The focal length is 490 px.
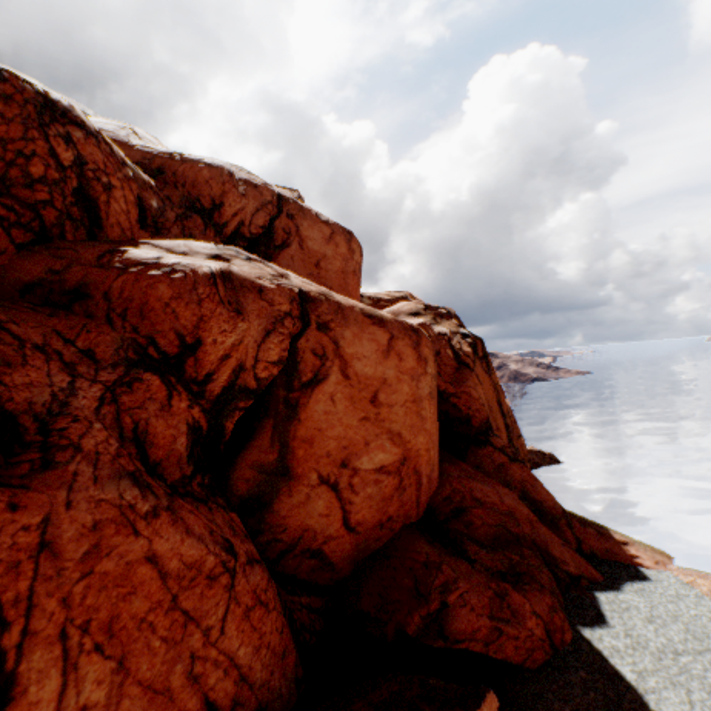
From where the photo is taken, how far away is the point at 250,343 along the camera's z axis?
1573cm

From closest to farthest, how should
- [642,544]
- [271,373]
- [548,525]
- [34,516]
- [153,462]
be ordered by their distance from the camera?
[34,516], [153,462], [271,373], [548,525], [642,544]

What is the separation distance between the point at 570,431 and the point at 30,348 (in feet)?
218

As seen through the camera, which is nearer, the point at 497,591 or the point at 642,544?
the point at 497,591

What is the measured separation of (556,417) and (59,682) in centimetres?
7885

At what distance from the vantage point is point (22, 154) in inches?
590

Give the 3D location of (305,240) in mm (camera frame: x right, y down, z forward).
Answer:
(-3526, -7626, 33250)

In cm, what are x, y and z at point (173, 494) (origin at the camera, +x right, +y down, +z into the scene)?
(-476, 362, 1214)

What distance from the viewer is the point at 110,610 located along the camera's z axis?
362 inches

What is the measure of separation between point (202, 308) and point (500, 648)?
13935mm

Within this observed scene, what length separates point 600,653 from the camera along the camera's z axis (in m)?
16.6

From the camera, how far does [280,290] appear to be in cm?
1751

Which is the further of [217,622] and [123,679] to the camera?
[217,622]

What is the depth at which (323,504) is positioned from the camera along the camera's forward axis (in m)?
17.9

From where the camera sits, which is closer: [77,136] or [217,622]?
[217,622]

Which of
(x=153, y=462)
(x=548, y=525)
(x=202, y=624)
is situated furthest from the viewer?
(x=548, y=525)

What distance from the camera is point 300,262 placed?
3280 cm

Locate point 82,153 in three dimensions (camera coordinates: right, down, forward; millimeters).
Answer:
(-9896, -7283, 17132)

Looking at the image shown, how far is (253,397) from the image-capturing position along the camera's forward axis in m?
15.7

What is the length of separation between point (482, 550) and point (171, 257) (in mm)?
15015

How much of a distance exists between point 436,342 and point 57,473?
76.0ft

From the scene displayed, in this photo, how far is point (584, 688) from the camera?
15.0 metres

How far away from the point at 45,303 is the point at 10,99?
7.26m
